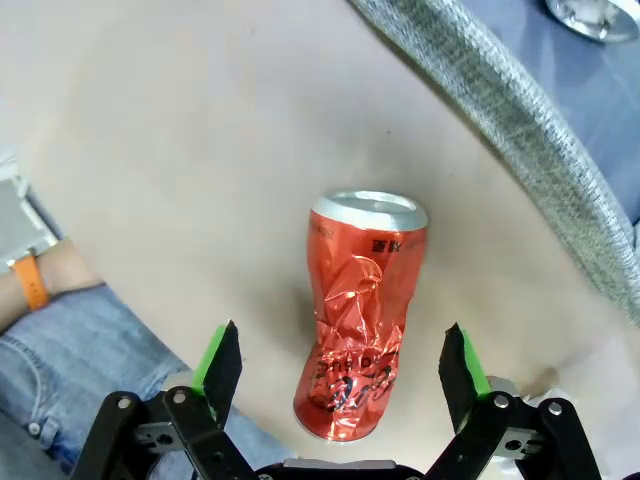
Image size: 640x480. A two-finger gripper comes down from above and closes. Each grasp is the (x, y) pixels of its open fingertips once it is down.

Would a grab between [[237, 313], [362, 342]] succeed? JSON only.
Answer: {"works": false, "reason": "finger_hits_object"}

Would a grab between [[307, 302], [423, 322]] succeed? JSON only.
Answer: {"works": true}

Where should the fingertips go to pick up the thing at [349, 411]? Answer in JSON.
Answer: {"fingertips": [[302, 308], [426, 329]]}

